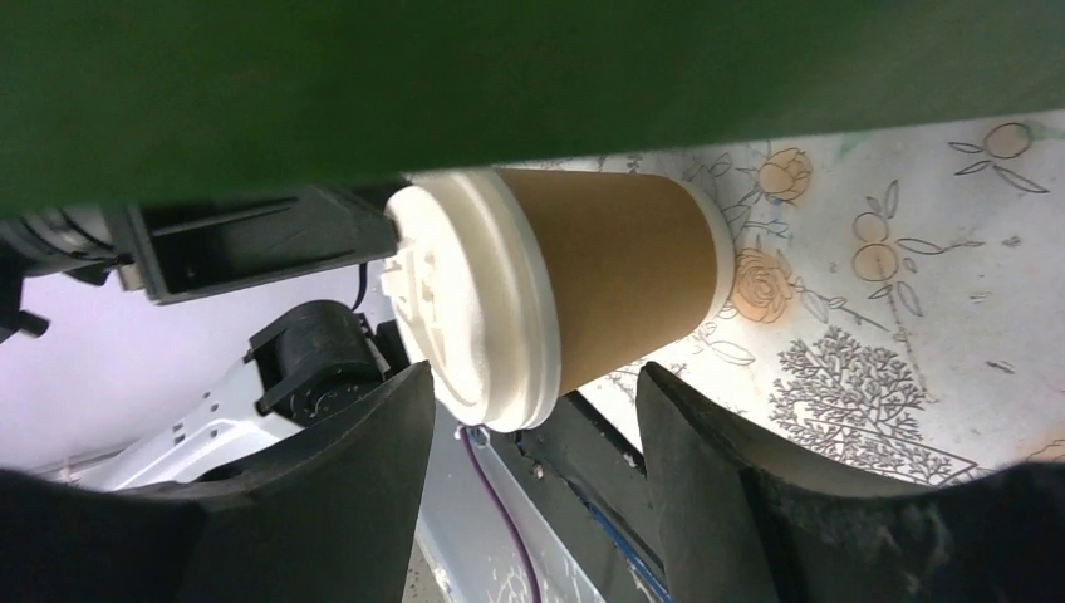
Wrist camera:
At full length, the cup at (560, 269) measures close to 0.123 meters.
